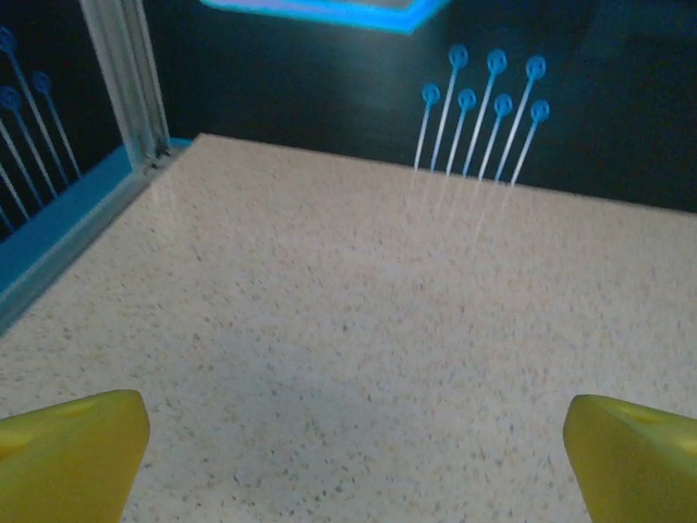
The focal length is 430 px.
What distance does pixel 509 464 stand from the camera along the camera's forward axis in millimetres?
244

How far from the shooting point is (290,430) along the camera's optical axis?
0.25 metres

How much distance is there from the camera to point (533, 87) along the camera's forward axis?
1.347ft

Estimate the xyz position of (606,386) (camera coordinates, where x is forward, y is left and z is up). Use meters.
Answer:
(0.289, -0.177, -0.086)

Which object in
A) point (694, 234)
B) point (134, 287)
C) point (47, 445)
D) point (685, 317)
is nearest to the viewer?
point (47, 445)

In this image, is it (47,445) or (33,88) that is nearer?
(47,445)

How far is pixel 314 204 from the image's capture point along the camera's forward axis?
41.7cm

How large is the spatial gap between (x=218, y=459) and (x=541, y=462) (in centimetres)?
18.6

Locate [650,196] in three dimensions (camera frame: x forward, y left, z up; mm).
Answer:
(460, -332, 70)

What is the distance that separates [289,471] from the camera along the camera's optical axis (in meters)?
0.23

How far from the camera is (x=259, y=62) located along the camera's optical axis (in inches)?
17.38

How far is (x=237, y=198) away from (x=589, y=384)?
0.33 metres

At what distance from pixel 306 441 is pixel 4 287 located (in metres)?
0.26

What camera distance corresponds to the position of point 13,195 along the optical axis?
360 mm

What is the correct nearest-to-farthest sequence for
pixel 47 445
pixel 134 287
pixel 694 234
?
pixel 47 445 → pixel 134 287 → pixel 694 234

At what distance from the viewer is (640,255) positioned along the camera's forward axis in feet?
1.31

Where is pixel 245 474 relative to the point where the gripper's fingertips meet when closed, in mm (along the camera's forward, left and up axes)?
(135, 57, -81)

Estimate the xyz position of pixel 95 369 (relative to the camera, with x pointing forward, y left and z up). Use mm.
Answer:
(266, 160, -69)

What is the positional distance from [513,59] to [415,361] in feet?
0.99

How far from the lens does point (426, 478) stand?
0.23 metres

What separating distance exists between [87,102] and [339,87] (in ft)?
0.83

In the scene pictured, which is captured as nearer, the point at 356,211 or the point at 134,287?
the point at 134,287

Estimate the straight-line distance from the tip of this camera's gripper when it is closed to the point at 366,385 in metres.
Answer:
0.19

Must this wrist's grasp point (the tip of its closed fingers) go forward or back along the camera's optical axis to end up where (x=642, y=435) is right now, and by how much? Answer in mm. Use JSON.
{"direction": "back", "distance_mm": 23}

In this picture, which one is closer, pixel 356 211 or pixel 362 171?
pixel 356 211

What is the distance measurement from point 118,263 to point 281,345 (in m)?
0.16

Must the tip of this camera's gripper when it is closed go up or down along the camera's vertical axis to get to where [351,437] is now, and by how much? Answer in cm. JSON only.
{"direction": "down", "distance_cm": 6.9}
